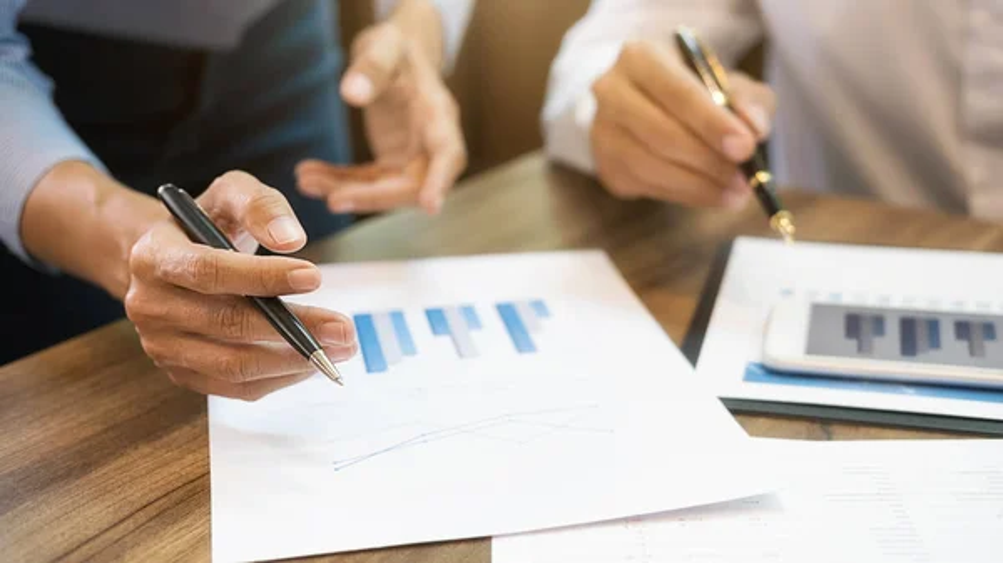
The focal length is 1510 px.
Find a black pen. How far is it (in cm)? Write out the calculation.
Pixel: (724, 101)
Opposite edges: (681, 25), (791, 241)
Size in the image = sqrt((791 - 681)^2 + (241 - 25)^2) = 242 px
True size: about 13.0 cm
Distance = focal length * true size / size in the image = 1510 * 13.0 / 242 = 81.1 cm
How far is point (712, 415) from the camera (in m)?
0.629
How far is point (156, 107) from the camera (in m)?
0.955
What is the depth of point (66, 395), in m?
0.658
